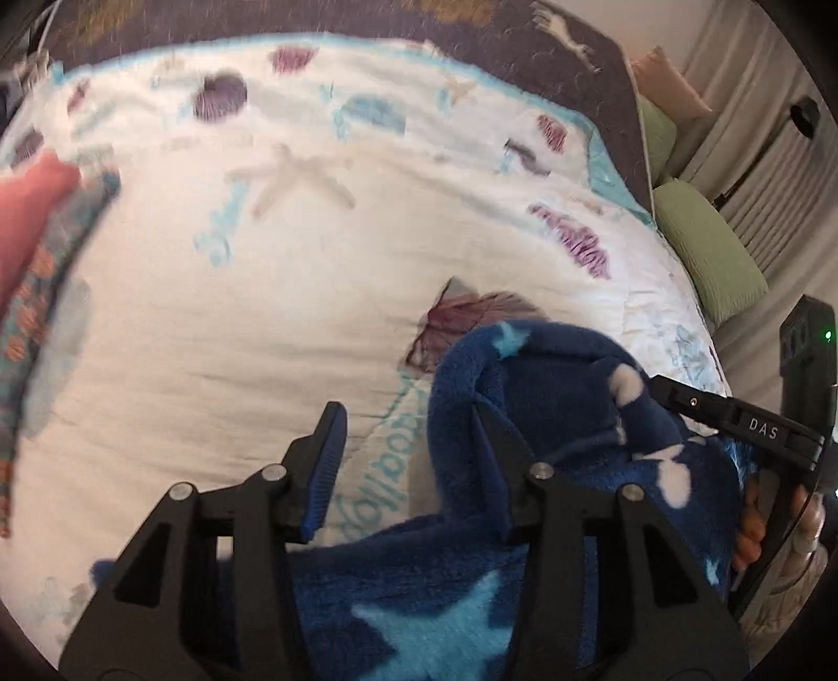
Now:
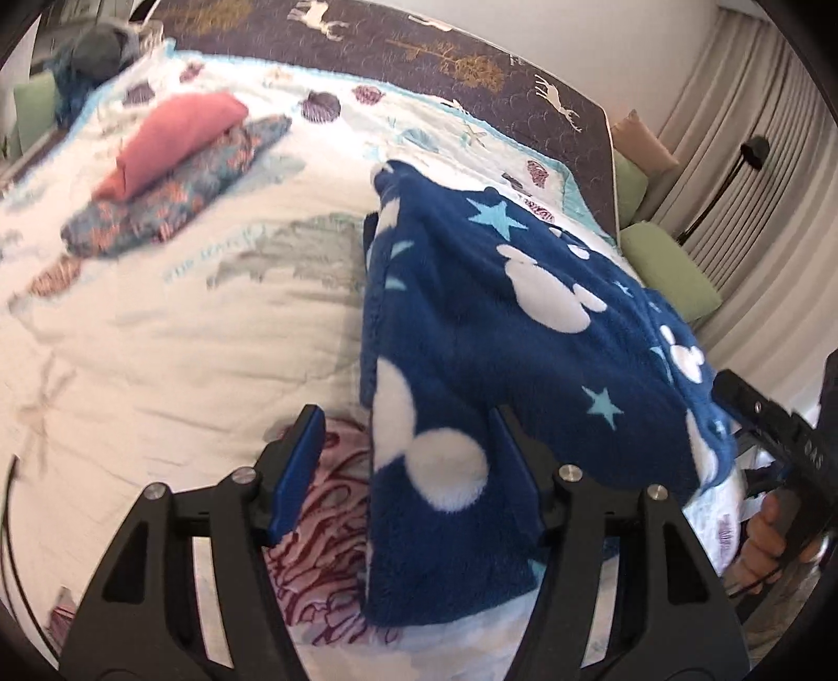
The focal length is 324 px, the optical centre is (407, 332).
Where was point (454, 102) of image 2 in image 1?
[427, 44]
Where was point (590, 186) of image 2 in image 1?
[617, 143]
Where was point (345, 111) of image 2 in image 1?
[255, 92]
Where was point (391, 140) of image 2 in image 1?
[324, 123]
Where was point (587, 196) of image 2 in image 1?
[615, 156]
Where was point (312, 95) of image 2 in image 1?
[208, 82]
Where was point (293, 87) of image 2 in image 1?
[184, 77]
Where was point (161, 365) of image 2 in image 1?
out of view
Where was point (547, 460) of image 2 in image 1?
on the gripper
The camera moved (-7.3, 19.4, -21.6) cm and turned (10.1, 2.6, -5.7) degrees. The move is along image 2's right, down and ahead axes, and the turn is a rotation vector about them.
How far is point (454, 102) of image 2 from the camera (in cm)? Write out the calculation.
In image 1: (427, 44)
Lens distortion: too large to triangulate
Estimated depth ~ 79.6 cm
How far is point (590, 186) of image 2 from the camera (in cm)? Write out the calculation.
In image 1: (617, 143)
Lens distortion: too large to triangulate
Estimated depth ~ 98.8 cm
